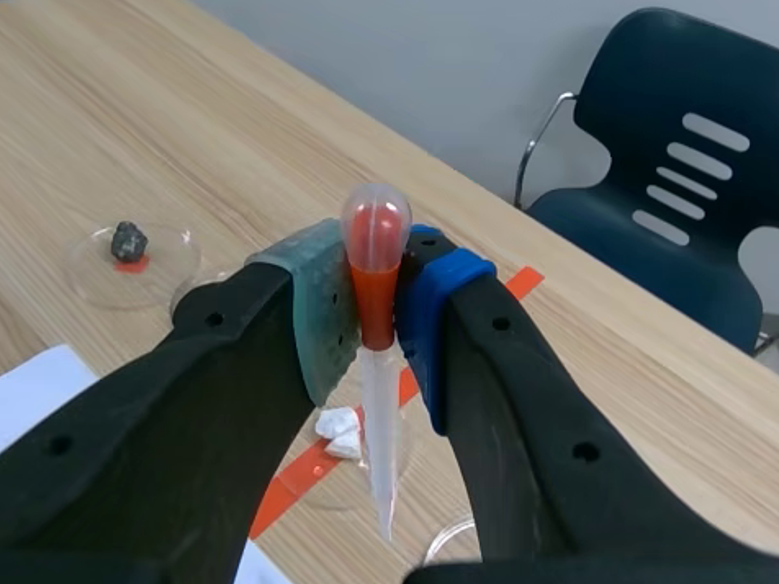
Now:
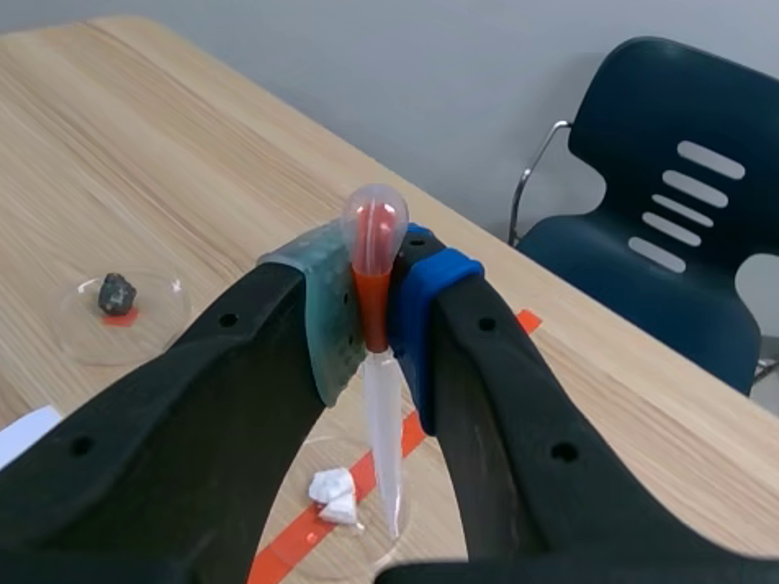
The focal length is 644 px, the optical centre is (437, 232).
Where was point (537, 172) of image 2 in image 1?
[542, 144]
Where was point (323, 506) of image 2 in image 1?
[329, 441]
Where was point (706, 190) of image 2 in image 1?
[710, 163]
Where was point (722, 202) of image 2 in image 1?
[726, 174]
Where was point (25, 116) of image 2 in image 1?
[37, 75]
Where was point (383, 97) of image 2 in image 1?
[390, 68]
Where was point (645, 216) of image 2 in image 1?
[649, 189]
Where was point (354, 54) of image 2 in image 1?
[361, 25]
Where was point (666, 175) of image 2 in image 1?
[671, 148]
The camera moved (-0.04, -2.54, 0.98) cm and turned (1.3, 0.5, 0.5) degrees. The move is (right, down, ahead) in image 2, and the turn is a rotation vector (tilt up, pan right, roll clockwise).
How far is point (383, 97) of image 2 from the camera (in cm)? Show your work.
In image 1: (390, 68)
Lens distortion: small
With the camera's turn undone = (390, 68) rotated by (-1.3, -0.5, -0.5) degrees = (383, 84)
Disparity in y = 84 − 97 = -13 px
Pixels from centre = 84 − 232 = -148 px
Depth = (focal length × move down − pixels from centre × move ahead) ÷ disparity = (644 × (-2.54) − (-148) × 0.98) ÷ (-13) = (-1635.76 − (-145.04)) ÷ (-13) = -1490.72 ÷ (-13) = 114.7 cm
